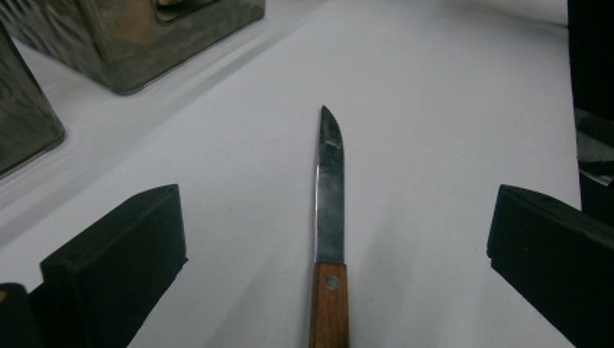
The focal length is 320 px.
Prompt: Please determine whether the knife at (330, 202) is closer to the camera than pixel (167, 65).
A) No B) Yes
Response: B

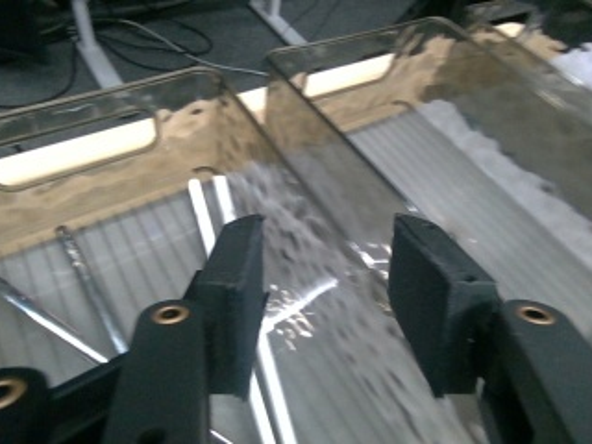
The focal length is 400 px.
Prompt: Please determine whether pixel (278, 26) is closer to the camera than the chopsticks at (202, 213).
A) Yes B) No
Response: B

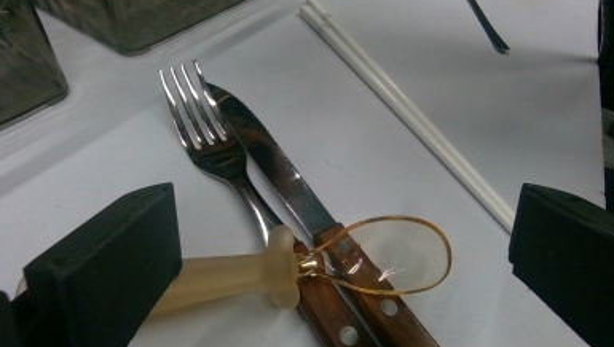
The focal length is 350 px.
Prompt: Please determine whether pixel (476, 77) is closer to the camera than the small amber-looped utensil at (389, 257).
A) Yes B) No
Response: B

